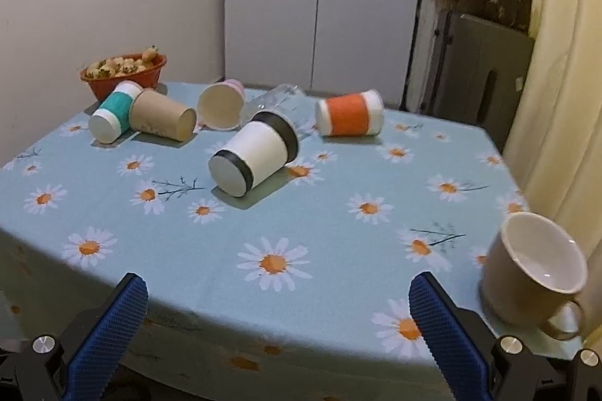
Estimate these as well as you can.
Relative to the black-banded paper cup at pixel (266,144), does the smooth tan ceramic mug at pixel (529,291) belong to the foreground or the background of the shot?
the foreground
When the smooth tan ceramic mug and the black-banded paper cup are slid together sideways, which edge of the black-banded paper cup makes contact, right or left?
right
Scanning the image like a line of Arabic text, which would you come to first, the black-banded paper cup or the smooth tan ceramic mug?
the smooth tan ceramic mug
